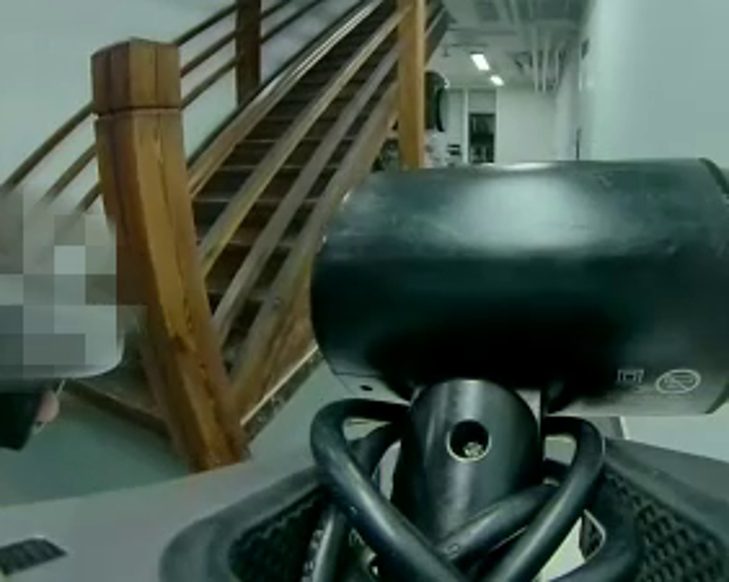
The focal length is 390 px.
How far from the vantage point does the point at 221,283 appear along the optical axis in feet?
5.974

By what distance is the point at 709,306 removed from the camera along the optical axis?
0.065m

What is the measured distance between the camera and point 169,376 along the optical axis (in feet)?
3.453

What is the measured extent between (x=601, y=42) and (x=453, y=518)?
2.604 meters

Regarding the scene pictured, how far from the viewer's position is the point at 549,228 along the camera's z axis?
0.278ft

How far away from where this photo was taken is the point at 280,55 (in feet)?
10.758

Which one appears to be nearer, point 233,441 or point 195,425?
point 195,425

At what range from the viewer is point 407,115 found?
2418mm

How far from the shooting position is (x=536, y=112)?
3.995m

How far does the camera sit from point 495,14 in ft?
9.907

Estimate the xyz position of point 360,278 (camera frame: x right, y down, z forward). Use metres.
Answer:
(-0.001, -0.003, 0.104)

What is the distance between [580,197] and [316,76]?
7.441 feet

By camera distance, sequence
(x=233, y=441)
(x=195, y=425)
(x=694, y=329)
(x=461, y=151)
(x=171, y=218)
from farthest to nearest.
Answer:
(x=461, y=151)
(x=233, y=441)
(x=195, y=425)
(x=171, y=218)
(x=694, y=329)

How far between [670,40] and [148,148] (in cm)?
135.2

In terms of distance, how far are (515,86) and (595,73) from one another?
239.5 centimetres

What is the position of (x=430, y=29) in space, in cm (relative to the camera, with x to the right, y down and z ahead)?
(43.2, -213.7, 276.1)

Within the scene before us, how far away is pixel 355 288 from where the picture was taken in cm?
10.5

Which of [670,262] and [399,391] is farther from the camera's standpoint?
[399,391]

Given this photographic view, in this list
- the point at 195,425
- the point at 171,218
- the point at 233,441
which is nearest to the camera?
the point at 171,218

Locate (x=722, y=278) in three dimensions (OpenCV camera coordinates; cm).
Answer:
(7.9, -0.1, 6.3)

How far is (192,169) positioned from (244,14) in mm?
2562
